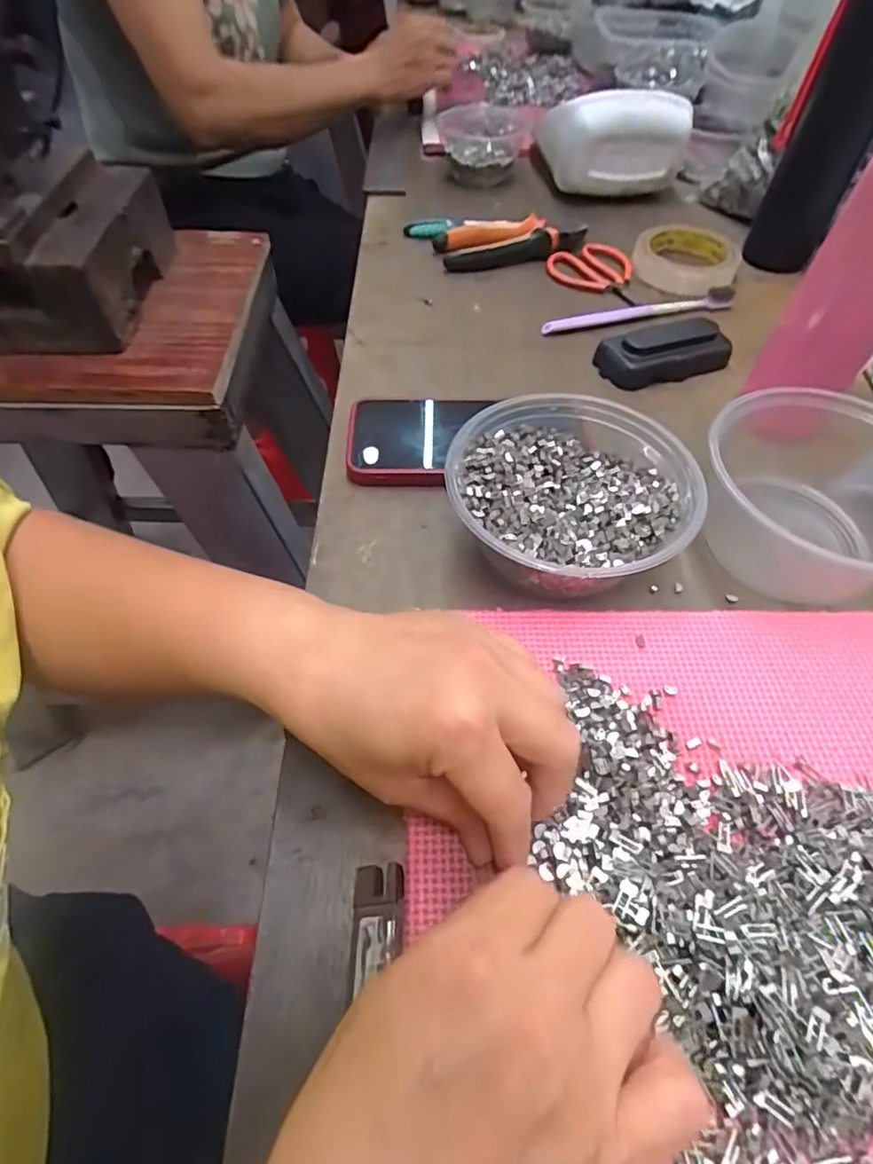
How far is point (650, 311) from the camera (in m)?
0.494
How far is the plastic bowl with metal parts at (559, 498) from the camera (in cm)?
32.8
